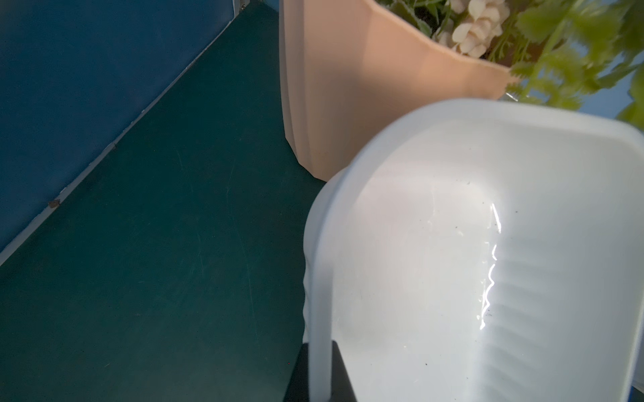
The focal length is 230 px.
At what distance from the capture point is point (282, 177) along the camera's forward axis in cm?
25.9

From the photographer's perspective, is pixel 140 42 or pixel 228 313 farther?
pixel 140 42

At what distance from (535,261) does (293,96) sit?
0.635ft

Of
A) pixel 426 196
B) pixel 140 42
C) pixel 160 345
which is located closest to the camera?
pixel 426 196

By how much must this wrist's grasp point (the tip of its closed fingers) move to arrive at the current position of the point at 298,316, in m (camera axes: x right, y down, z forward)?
(-0.021, 0.049, 0.129)

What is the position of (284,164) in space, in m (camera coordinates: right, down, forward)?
(-0.040, -0.050, 0.264)

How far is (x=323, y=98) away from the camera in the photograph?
15.9 centimetres

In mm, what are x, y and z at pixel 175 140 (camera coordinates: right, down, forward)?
(-154, -71, 241)

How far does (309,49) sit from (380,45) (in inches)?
1.79

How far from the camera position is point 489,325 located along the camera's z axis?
0.14m

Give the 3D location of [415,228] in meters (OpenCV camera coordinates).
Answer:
(0.057, 0.010, 0.134)

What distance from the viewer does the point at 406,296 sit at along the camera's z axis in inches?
5.44

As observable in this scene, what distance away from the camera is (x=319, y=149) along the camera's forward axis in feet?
0.70

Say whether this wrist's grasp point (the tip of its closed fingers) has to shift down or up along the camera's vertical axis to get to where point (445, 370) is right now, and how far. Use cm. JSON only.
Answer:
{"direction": "down", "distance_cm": 4.9}

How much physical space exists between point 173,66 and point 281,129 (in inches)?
5.68

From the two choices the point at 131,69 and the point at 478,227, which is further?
the point at 131,69

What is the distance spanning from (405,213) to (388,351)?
81mm

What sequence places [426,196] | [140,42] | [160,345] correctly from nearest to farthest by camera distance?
1. [426,196]
2. [160,345]
3. [140,42]

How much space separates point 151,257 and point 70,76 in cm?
17.2

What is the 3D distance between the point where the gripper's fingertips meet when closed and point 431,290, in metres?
0.08

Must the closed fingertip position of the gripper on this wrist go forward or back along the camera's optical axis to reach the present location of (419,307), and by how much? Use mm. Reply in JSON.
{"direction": "forward", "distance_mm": 46}

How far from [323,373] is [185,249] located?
19.8 centimetres

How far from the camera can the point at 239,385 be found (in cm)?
19.8

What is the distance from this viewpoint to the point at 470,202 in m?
0.14

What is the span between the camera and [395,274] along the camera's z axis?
13.5cm

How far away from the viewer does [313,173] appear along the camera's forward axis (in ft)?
0.85

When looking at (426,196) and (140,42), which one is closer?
(426,196)
